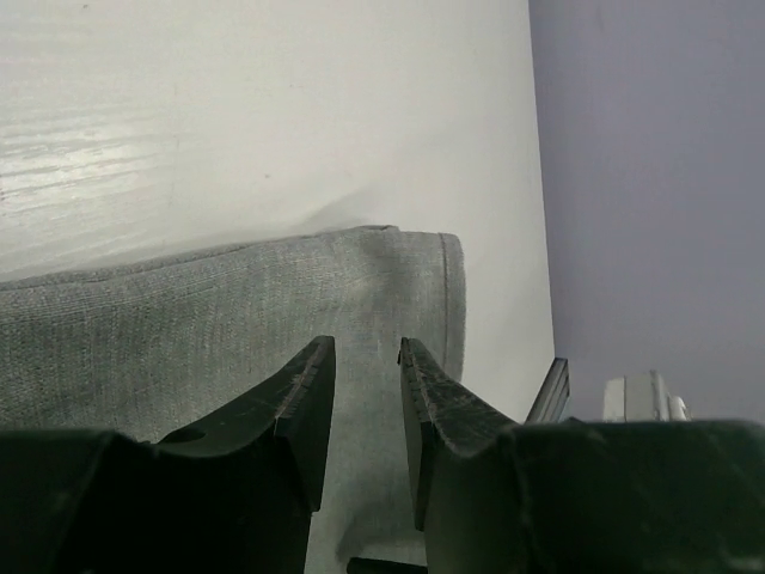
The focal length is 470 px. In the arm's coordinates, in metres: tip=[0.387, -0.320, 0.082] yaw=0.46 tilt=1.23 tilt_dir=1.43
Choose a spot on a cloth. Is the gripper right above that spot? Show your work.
Cloth: at (178, 323)
Where the gripper would land: (232, 335)
Error right in the image ~ -0.024 m
Error up in the image ~ 0.006 m
Image right, in the arm's axes = (cos(yaw), sin(yaw)) = (cos(0.46), sin(0.46)) = (0.896, 0.444)
Image up, in the arm's axes = (-sin(yaw), cos(yaw)) = (-0.444, 0.896)
Move = error right * image right + error up * image up = -0.024 * (0.896, 0.444) + 0.006 * (-0.444, 0.896) = (-0.024, -0.005) m
Goal = tip + move = (0.387, -0.320) + (-0.024, -0.005) = (0.363, -0.325) m
Length of the move = sqrt((-0.024)**2 + (-0.005)**2) = 0.025 m
Lined up (within 0.02 m)? 0.025 >= 0.02, so no
